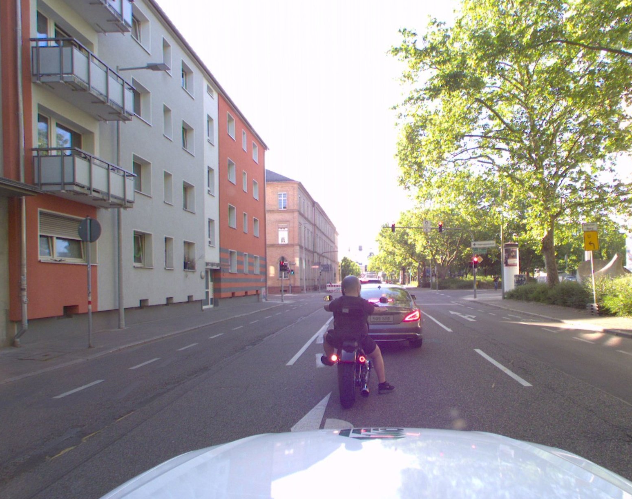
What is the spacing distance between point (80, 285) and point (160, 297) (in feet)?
14.2

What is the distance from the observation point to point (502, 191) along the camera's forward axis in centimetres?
2484

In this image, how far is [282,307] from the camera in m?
25.3

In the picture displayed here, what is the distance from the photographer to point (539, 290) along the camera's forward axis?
1965cm

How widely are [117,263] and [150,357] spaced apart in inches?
248

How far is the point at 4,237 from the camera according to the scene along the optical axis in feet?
34.5

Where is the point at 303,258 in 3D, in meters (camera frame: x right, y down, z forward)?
(-1.27, 1.22, 52.43)

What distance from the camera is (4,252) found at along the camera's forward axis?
1045 cm

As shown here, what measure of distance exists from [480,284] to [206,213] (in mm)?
39099

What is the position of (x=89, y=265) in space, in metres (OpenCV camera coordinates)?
(-6.67, 0.52, 12.92)

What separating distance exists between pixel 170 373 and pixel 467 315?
12.3 m

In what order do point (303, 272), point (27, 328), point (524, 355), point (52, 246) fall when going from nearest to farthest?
point (524, 355) → point (27, 328) → point (52, 246) → point (303, 272)

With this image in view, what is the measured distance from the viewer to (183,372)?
7.32 meters

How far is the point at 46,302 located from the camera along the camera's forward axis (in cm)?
1129

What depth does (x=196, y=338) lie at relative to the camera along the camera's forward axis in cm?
1186

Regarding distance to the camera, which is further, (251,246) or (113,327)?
(251,246)

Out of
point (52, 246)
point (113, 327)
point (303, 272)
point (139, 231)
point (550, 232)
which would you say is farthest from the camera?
point (303, 272)

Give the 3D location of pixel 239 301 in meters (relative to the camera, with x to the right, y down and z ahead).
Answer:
(-4.78, 3.44, 26.41)

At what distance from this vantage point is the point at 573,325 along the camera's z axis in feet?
38.6

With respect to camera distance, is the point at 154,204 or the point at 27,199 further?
the point at 154,204

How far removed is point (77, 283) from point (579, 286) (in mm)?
18161

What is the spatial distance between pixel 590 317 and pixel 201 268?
17.3 meters

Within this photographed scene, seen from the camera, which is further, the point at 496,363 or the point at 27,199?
the point at 27,199
